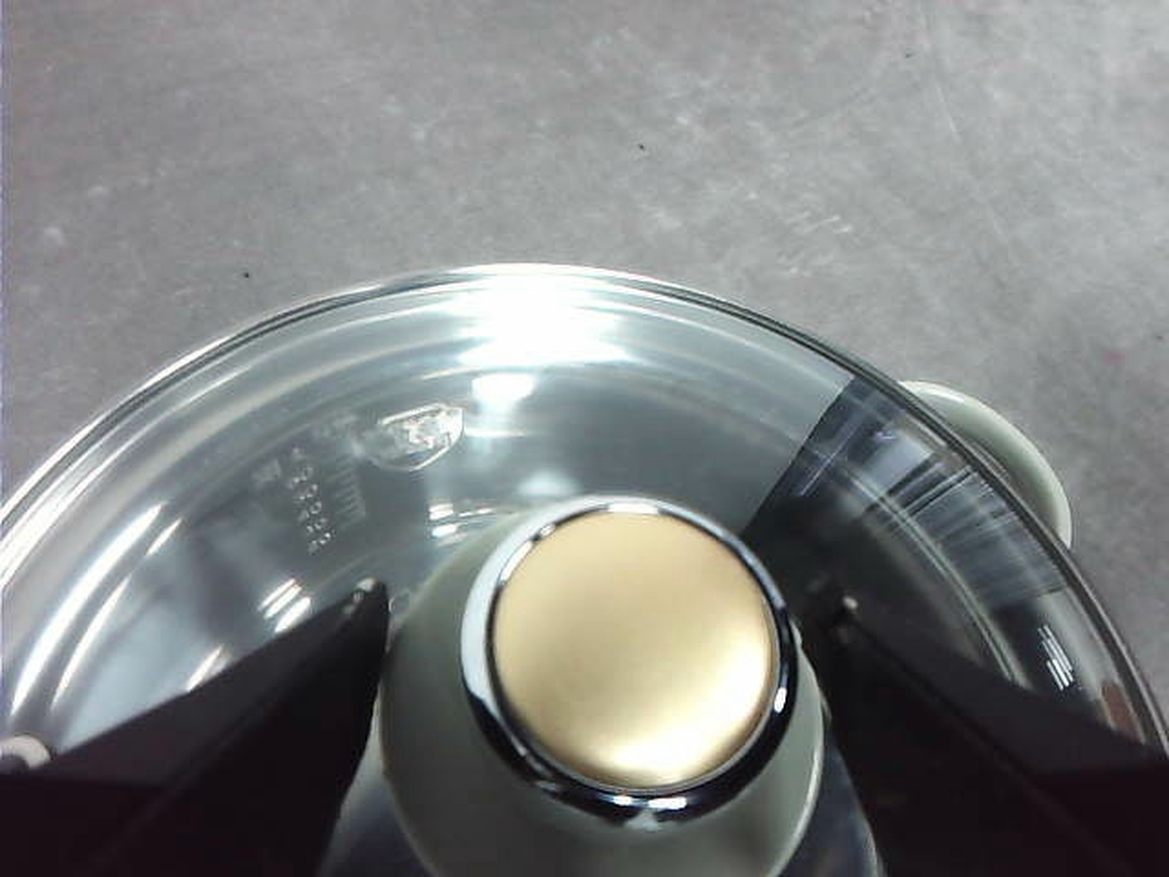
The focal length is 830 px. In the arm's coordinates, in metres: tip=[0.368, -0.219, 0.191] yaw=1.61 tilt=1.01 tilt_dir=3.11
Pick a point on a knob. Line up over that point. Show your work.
Knob: pixel (629, 656)
Spot straight below the gripper: (597, 607)
Error right in the picture ≈ 0.002 m
Error up in the picture ≈ -0.017 m
Picture right, in the arm's axes = (cos(yaw), sin(yaw)) = (cos(1.61), sin(1.61)) = (-0.039, 0.999)
Picture up, in the arm's axes = (-sin(yaw), cos(yaw)) = (-0.999, -0.039)
Move = error right * picture right + error up * picture up = 0.002 * (-0.039, 0.999) + (-0.017) * (-0.999, -0.039) = (0.017, 0.003) m
New position = tip + move = (0.368, -0.219) + (0.017, 0.003) = (0.385, -0.216) m
Length of the move = sqrt(0.017^2 + 0.003^2) = 0.017 m
Lined up before the move (within 0.02 m)? 0.017 < 0.02, so yes
